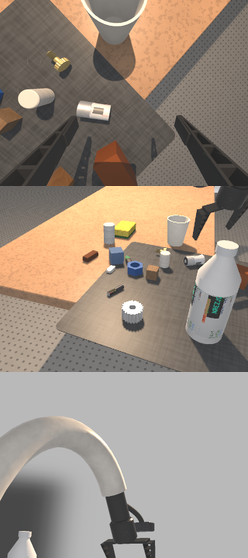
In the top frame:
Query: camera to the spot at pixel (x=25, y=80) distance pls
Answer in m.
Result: ~0.179 m
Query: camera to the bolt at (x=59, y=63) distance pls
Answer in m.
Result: ~0.160 m
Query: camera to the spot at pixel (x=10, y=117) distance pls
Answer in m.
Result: ~0.168 m
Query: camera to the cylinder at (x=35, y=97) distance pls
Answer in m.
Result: ~0.145 m
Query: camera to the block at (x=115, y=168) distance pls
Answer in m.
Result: ~0.164 m
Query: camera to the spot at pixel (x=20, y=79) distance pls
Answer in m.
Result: ~0.178 m
